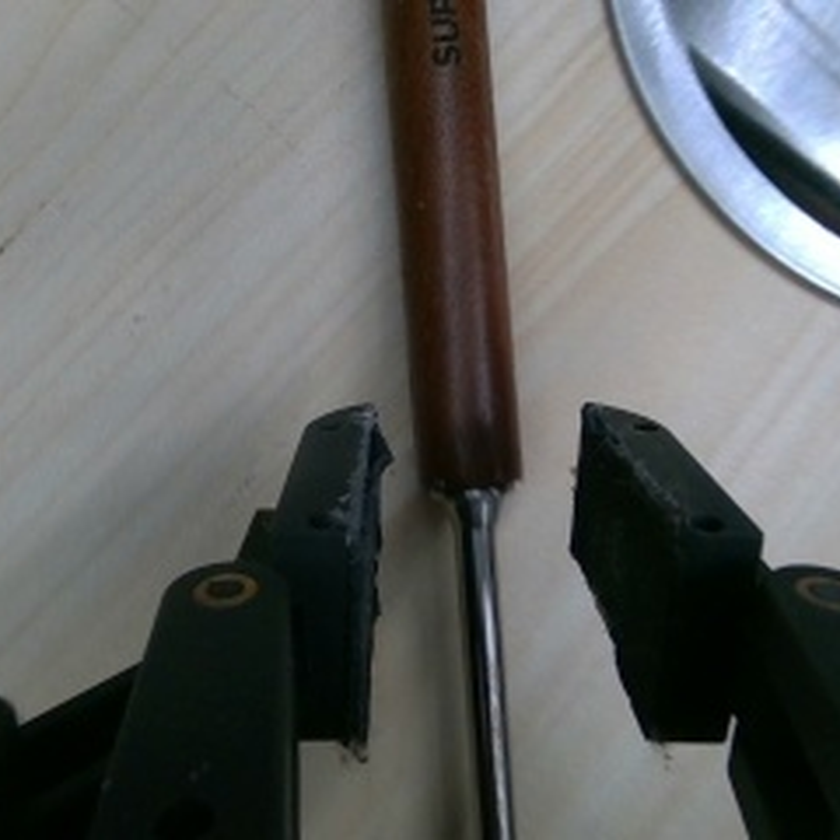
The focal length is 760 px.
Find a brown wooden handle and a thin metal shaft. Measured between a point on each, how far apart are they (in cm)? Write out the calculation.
Brown wooden handle: at (467, 428), depth ~ 12.6 cm
Thin metal shaft: at (477, 502), depth ~ 12.7 cm
Difference in the image plane ~ 1.2 cm
Depth difference = 12.7 - 12.6 = 0.1 cm
Straight-line distance = sqrt(difference in the image plane**2 + depth difference**2) = sqrt(1.2**2 + 0.1**2) = 1.2 cm
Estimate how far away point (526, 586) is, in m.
0.138
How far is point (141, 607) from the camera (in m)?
0.132
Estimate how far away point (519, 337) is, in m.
0.139
